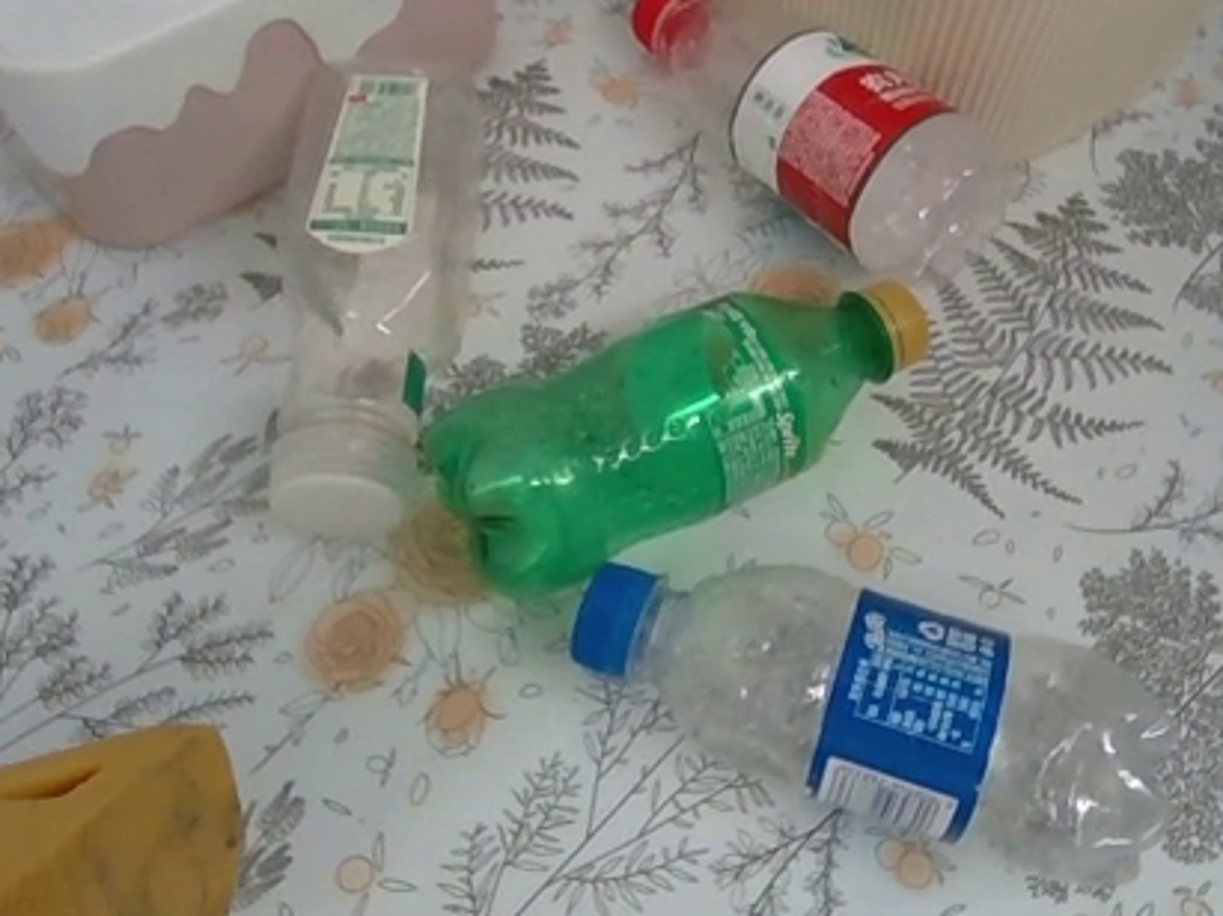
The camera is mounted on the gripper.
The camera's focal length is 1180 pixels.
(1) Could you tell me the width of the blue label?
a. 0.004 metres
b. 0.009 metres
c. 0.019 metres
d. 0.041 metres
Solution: d.
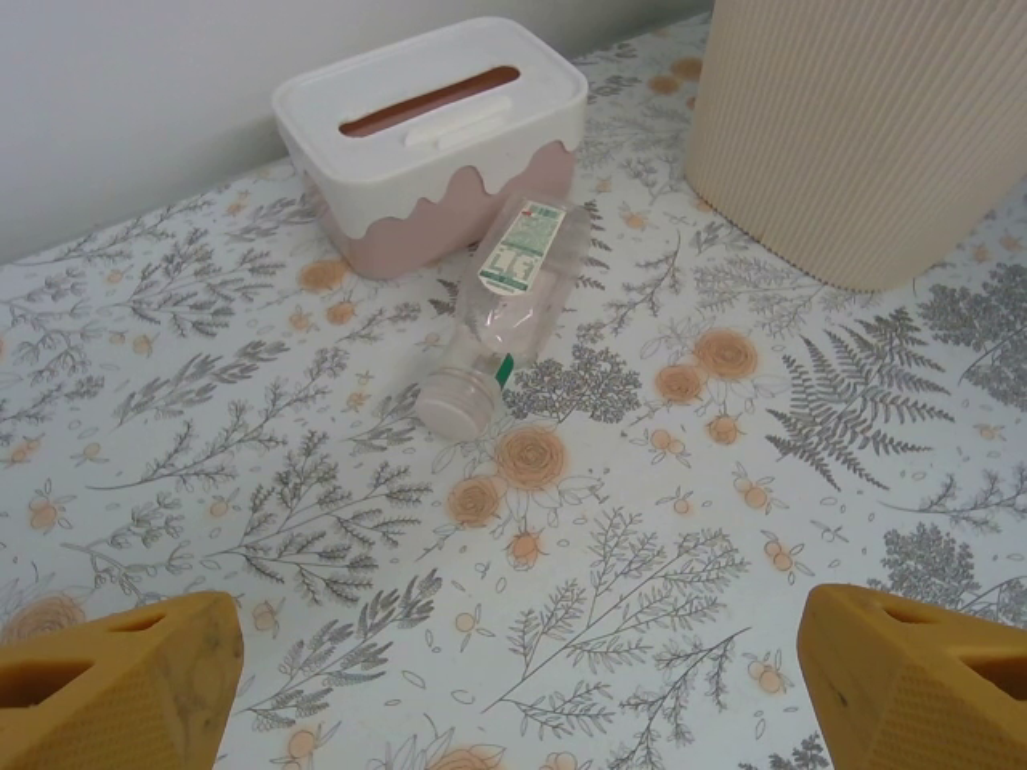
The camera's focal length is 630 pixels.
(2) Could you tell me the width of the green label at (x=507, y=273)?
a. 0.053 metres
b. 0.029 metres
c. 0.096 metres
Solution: b.
